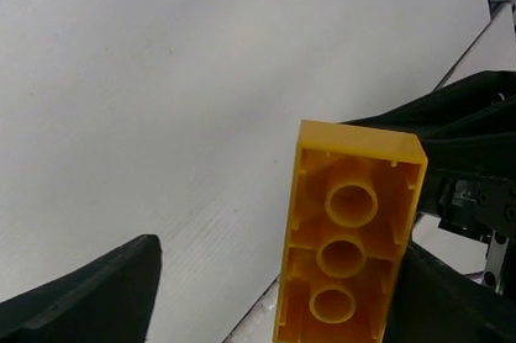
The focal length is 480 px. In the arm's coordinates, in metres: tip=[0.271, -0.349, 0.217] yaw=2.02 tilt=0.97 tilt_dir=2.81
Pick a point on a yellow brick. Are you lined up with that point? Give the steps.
Yellow brick: at (349, 246)
Where the gripper would land if lowered vertically: (271, 246)
Offset right in the picture ≈ 0.004 m
Offset up in the picture ≈ 0.007 m
Picture right, in the arm's axes = (cos(yaw), sin(yaw)) = (cos(2.02), sin(2.02)) = (-0.434, 0.901)
Picture up, in the arm's axes = (-sin(yaw), cos(yaw)) = (-0.901, -0.434)
Move = offset right × picture right + offset up × picture up = 0.004 × (-0.434, 0.901) + 0.007 × (-0.901, -0.434) = (-0.008, 0.001) m
New position = tip + move = (0.271, -0.349) + (-0.008, 0.001) = (0.263, -0.348) m
Distance to move = √((-0.008)² + 0.001²) = 0.008 m
Lined up (within 0.02 m)? 0.008 < 0.02, so yes
